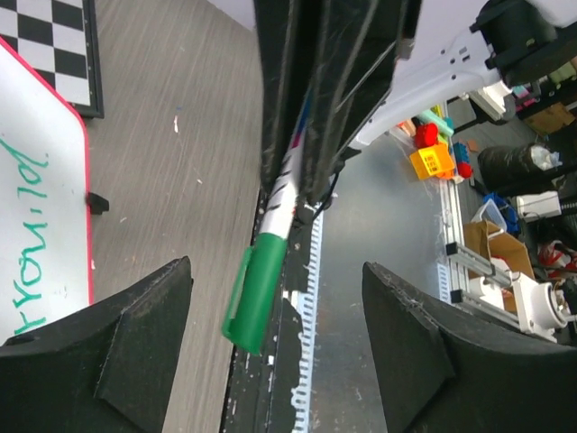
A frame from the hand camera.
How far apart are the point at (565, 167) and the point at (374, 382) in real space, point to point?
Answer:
3303 mm
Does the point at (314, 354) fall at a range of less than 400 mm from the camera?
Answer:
no
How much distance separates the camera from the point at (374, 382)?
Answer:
625 mm
